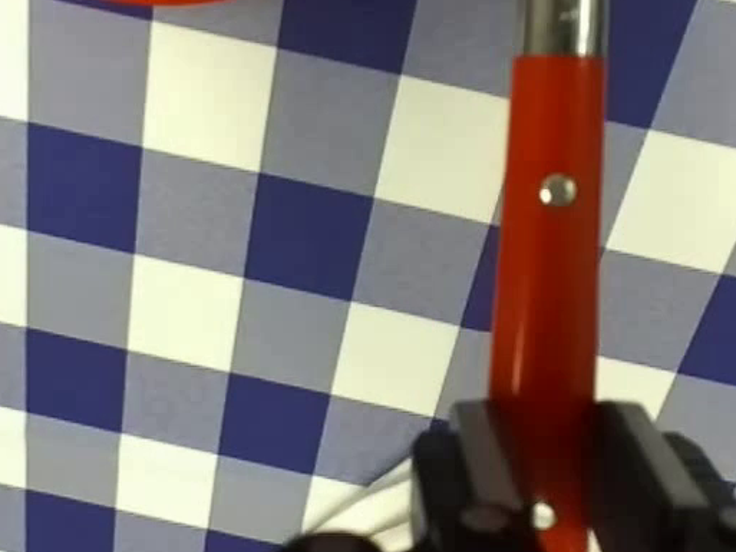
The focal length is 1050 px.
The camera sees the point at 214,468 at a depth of 43 centimeters.
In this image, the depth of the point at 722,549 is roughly 12 centimeters.
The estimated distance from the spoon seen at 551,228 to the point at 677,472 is 4 centimeters.
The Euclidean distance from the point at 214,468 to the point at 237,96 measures 16 centimeters.
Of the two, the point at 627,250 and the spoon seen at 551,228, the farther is the point at 627,250.
